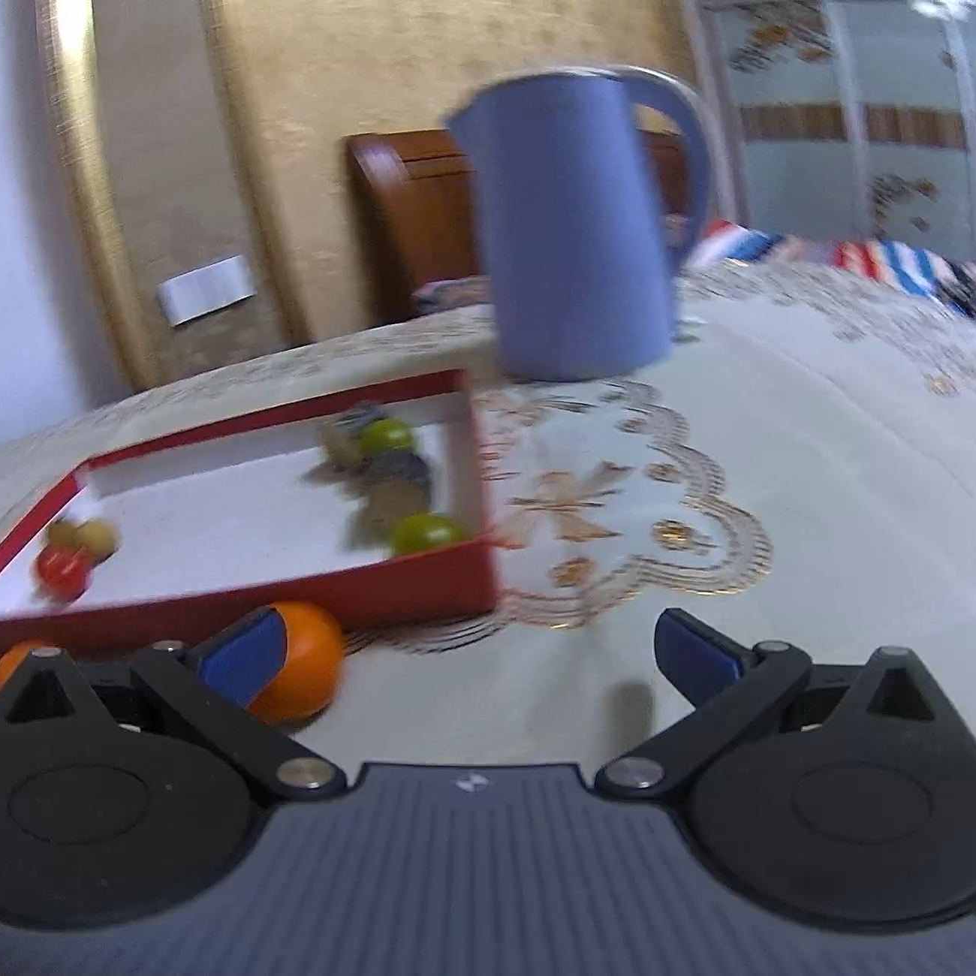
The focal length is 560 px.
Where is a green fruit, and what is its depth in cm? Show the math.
Pixel: (429, 530)
Edge pixels: (390, 538), (459, 524)
Apparent span = √((459 - 390)² + (538 - 524)²) = 70 px
Physical span ≈ 2.7 cm
Depth = focal length · physical span / apparent span = 560 · 2.7 / 70 = 21.6 cm
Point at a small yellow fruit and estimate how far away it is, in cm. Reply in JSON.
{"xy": [95, 537], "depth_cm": 28.8}
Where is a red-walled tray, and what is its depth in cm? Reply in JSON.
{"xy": [233, 516], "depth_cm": 31.0}
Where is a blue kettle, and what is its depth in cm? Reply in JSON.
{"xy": [579, 262], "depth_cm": 36.6}
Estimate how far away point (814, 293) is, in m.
0.509
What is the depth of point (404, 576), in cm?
19.4
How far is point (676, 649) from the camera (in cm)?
11.4
